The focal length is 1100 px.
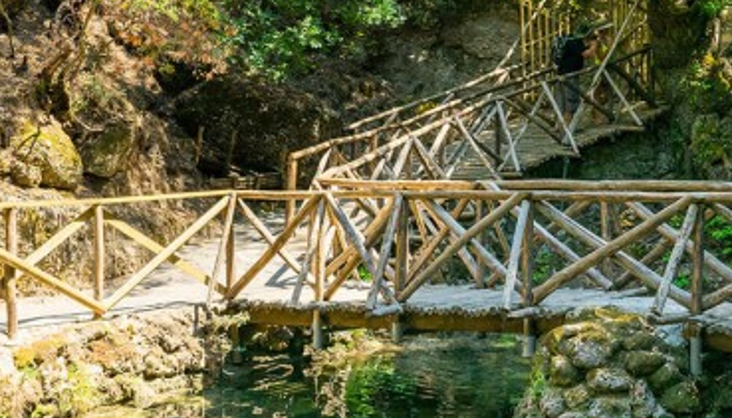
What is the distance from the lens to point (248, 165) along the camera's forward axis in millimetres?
17567

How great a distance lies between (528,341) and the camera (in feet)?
29.5

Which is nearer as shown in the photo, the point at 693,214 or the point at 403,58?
the point at 693,214

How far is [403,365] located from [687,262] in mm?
4103

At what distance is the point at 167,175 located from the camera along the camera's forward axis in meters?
16.4

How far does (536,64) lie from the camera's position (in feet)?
60.5

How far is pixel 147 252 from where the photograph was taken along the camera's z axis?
14.2m

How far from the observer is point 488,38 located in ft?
67.4

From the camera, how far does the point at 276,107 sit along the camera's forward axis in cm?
1761

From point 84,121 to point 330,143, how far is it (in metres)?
3.30

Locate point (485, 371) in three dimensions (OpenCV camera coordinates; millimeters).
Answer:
(1266, 1722, 11598)

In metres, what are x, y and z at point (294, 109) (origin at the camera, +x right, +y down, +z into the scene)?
(-1.14, -1.60, 17.72)

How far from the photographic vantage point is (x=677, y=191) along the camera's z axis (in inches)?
337

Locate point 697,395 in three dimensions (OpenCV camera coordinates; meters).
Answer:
(2.53, 1.42, 8.26)

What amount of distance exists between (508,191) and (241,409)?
10.5 feet

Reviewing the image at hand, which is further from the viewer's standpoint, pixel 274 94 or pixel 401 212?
pixel 274 94

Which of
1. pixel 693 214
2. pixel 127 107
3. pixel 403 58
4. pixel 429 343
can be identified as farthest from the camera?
pixel 403 58

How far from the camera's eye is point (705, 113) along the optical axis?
1528 centimetres

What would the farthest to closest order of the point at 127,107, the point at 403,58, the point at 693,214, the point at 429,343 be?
the point at 403,58, the point at 127,107, the point at 429,343, the point at 693,214

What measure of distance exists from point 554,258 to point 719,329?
6808 mm

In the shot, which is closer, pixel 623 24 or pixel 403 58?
pixel 623 24

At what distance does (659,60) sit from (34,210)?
367 inches

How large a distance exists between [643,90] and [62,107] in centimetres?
850
